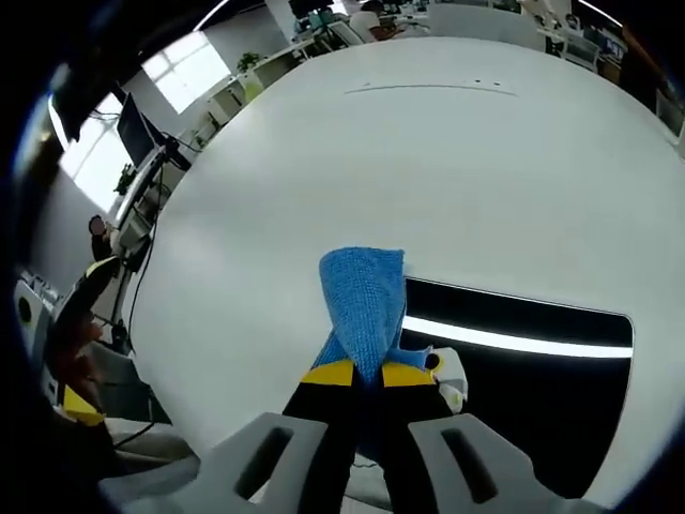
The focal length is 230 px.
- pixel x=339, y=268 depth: 11.8 centimeters
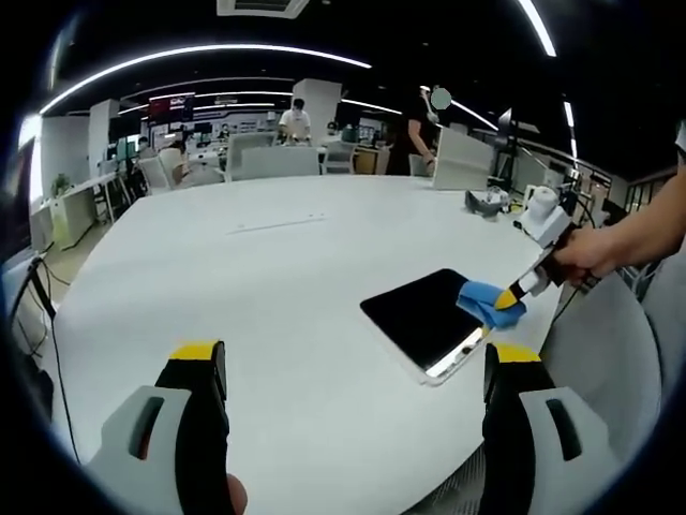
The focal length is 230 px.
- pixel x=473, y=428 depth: 16.2 centimeters
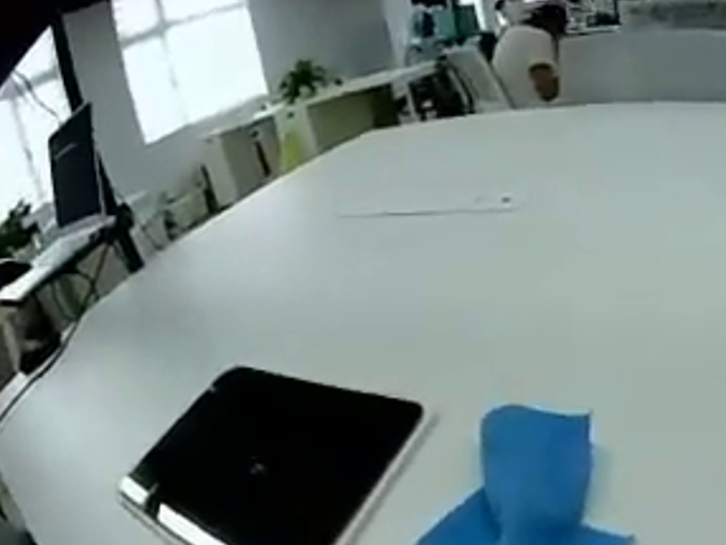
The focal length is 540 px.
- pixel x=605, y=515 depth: 20.8 centimeters
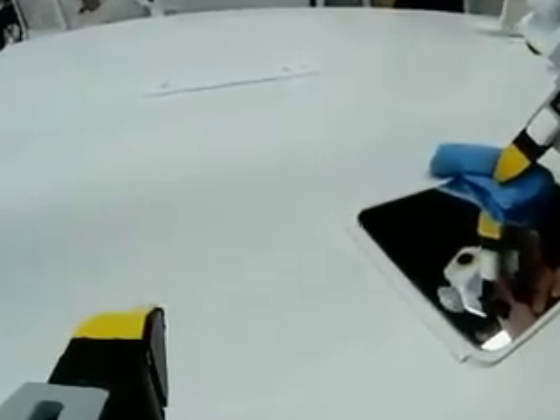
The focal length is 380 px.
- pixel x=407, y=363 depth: 21.1 centimeters
